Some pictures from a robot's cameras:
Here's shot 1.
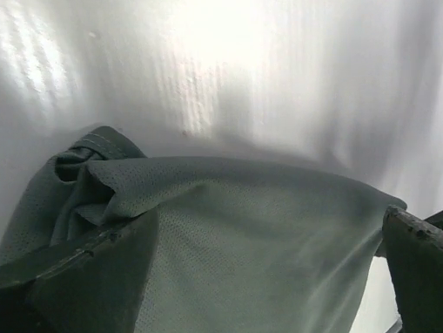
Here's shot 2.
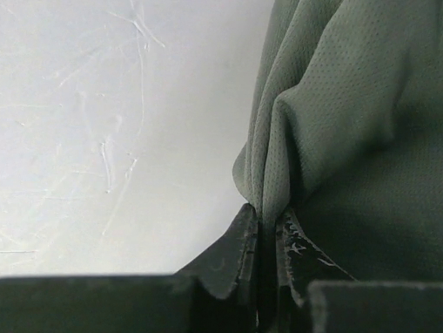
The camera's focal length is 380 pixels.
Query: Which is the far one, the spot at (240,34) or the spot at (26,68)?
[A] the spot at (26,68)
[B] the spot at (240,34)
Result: B
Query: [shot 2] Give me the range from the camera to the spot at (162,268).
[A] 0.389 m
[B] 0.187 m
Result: A
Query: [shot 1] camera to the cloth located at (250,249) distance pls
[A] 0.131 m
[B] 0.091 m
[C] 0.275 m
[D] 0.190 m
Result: D
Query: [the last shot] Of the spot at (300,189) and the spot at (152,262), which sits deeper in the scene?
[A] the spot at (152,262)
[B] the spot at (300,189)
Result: A
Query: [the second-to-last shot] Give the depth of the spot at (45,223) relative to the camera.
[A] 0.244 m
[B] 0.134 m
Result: B
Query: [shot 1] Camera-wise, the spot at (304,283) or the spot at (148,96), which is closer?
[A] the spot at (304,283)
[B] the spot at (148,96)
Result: B
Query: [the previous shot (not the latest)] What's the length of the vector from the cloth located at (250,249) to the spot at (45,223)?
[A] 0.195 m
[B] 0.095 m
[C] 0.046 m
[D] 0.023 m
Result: B
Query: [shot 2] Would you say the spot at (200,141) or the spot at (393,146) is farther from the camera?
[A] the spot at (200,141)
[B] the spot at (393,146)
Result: A
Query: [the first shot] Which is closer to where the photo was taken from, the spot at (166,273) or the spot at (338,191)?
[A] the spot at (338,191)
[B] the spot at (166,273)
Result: B
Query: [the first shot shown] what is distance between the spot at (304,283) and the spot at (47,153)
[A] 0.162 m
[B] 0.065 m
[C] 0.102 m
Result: A
